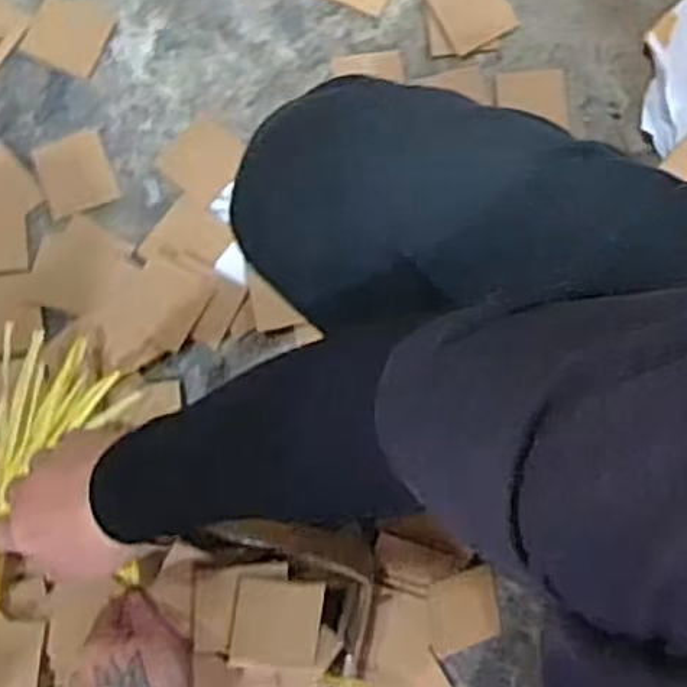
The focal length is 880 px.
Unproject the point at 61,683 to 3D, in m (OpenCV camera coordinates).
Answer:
(-0.212, 0.254, 0.715)

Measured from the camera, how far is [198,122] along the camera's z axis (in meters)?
0.816

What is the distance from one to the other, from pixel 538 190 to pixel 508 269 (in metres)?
0.042

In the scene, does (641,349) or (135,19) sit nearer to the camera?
(641,349)

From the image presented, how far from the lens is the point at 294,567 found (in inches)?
28.02

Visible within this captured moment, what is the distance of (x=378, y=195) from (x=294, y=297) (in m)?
0.088

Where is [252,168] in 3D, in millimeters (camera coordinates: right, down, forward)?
(-47, -92, 458)

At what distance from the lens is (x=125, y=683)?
0.604 meters

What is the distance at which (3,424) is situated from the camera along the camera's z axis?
0.725 metres

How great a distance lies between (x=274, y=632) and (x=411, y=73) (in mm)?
490

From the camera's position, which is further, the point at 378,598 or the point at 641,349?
the point at 378,598

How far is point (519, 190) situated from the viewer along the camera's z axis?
41.2cm

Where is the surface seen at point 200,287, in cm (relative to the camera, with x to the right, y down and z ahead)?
(-12.9, -5.3, 80.6)

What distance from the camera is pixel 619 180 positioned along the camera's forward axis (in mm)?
416

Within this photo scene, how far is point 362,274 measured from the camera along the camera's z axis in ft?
1.420

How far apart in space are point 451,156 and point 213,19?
484 millimetres

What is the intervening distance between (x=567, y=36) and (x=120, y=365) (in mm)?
508

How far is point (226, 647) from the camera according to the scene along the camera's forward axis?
0.704 meters

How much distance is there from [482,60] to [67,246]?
42.1 centimetres

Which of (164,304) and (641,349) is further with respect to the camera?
(164,304)

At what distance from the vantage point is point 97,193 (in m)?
0.818
